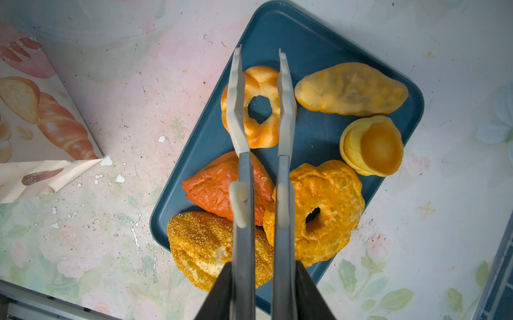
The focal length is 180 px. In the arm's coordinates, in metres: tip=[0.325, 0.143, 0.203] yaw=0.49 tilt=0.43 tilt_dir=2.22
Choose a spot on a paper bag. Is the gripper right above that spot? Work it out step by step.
Paper bag: pixel (49, 148)
Spot straight below the gripper: (259, 271)
Error right in the picture ≈ -0.272 m
Error up in the picture ≈ 0.069 m
Picture right, in the arm's axes = (cos(yaw), sin(yaw)) = (cos(0.49), sin(0.49)) = (0.882, 0.471)
Picture up, in the arm's axes = (-sin(yaw), cos(yaw)) = (-0.471, 0.882)
Move = error right * picture right + error up * picture up = -0.272 * (0.882, 0.471) + 0.069 * (-0.471, 0.882) = (-0.272, -0.067) m
Target = tip + move = (0.325, 0.143) + (-0.272, -0.067) = (0.053, 0.076) m
Length of the move = sqrt((-0.272)^2 + (-0.067)^2) = 0.280 m
Lined up (within 0.02 m)? 0.280 >= 0.02, so no
